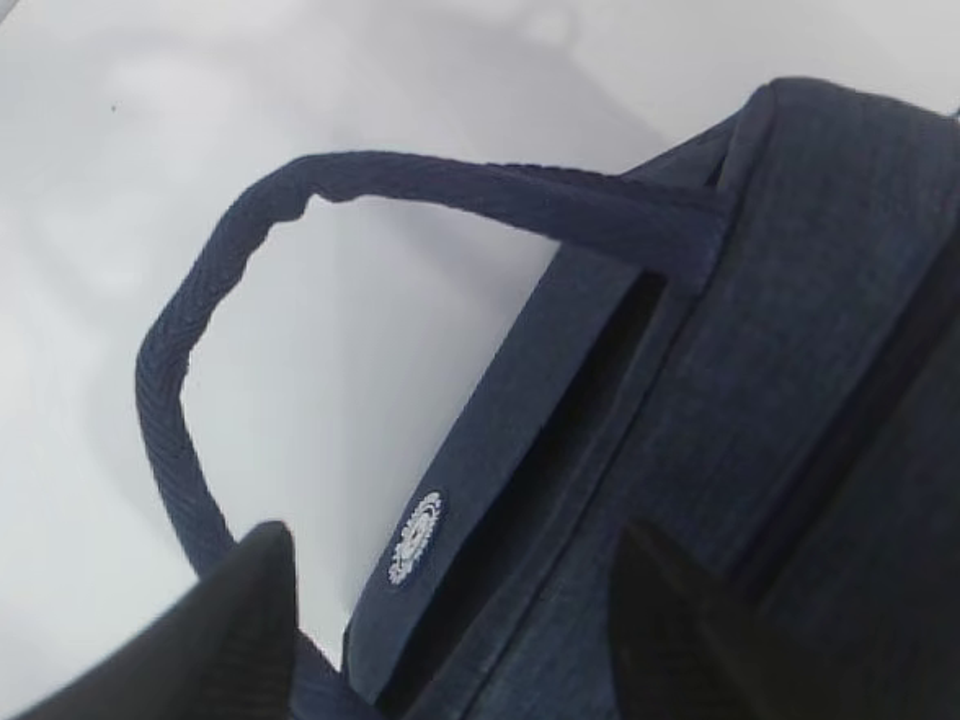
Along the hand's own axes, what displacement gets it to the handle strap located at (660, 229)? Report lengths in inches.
The gripper should go 1.4 inches right, 1.9 inches up and 1.6 inches forward.

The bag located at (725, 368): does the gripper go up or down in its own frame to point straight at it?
For pointing at the bag located at (725, 368), the required vertical shift in the end effector's frame is up.

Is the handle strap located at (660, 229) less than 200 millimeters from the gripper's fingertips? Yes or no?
yes

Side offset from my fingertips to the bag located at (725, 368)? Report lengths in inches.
Estimate: 1.9 inches right.

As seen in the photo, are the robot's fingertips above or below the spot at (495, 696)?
The robot's fingertips appear above the spot at (495, 696) in the photo.

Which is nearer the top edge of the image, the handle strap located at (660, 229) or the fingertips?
The handle strap located at (660, 229) is nearer the top of the image than the fingertips.

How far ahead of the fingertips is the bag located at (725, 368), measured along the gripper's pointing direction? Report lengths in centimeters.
3.2 centimeters forward.

